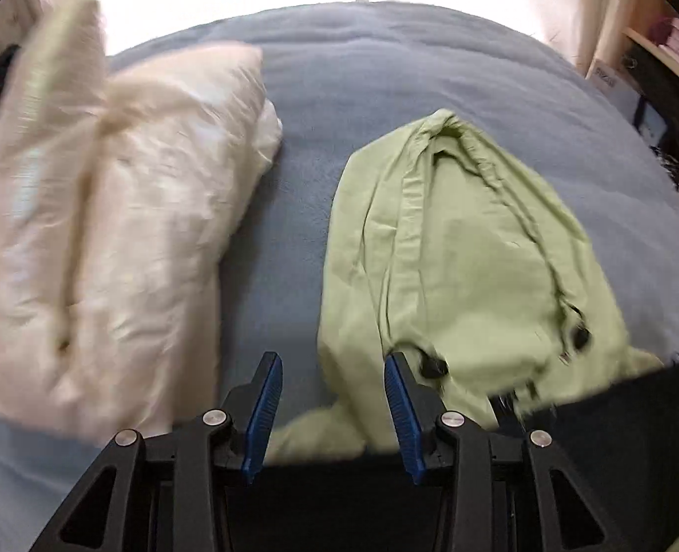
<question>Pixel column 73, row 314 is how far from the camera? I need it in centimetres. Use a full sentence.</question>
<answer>Seen from the camera, pixel column 73, row 314 lies at a depth of 10.2 centimetres.</answer>
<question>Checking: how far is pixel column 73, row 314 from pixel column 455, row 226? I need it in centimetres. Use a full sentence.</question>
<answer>The segment joining pixel column 73, row 314 and pixel column 455, row 226 has a length of 25.6 centimetres.</answer>
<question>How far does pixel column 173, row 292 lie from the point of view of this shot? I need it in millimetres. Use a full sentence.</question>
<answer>The camera sees pixel column 173, row 292 at a depth of 128 millimetres.</answer>
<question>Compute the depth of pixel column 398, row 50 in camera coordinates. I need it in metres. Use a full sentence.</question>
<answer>The distance from the camera to pixel column 398, row 50 is 0.408 metres.</answer>
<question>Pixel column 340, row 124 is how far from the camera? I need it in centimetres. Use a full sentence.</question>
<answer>Pixel column 340, row 124 lies at roughly 29.8 centimetres from the camera.</answer>
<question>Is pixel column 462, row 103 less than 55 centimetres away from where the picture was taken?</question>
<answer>yes</answer>
